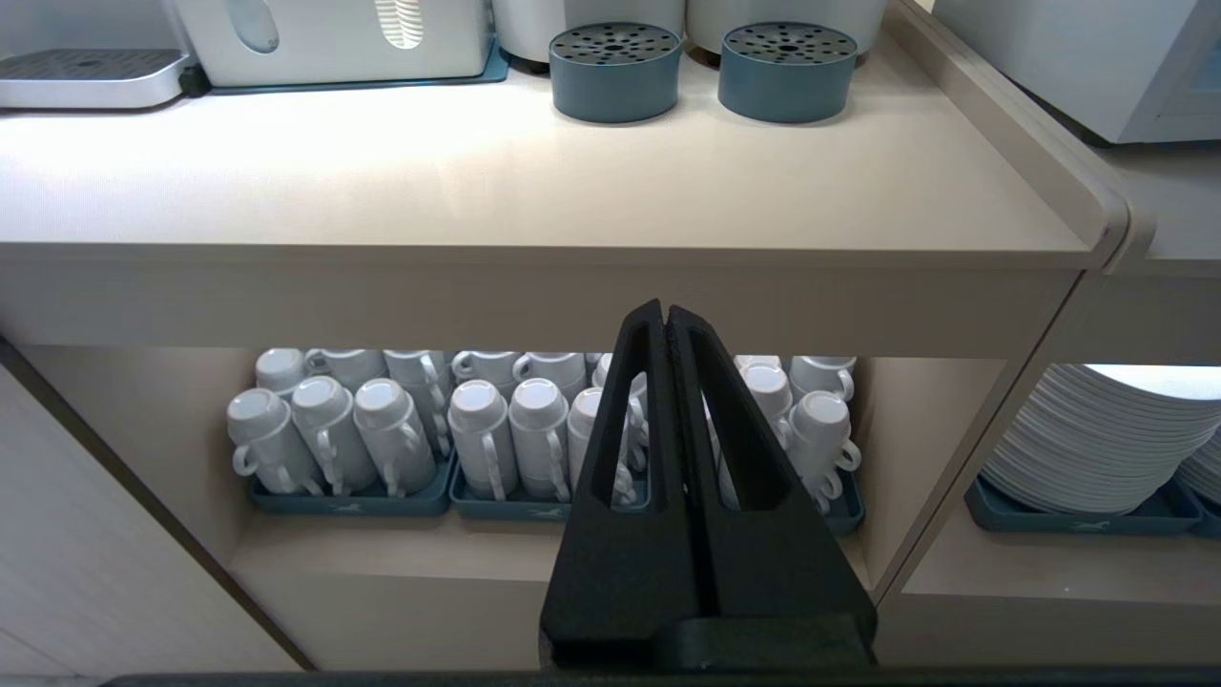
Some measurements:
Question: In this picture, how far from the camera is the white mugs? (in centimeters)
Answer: About 76.8 centimetres from the camera.

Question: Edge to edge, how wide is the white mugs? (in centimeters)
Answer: I'd put it at 7.4 centimetres.

